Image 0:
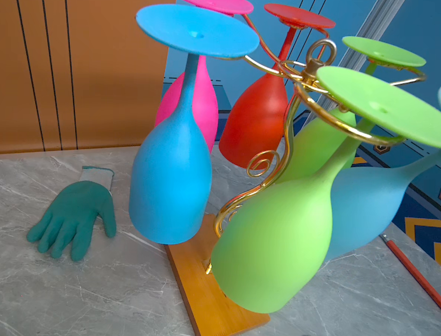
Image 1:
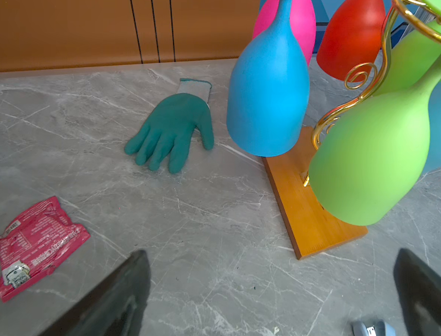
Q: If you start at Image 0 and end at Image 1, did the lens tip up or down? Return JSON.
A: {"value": "down"}
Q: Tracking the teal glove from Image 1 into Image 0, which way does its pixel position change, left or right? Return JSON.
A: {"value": "left"}
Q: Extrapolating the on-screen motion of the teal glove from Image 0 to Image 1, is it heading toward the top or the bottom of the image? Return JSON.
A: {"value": "the top"}
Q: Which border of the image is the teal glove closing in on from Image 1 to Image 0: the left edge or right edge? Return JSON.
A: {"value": "left edge"}
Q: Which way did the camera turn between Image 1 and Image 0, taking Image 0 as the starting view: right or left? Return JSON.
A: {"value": "left"}
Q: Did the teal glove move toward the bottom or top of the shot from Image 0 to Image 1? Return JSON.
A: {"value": "top"}
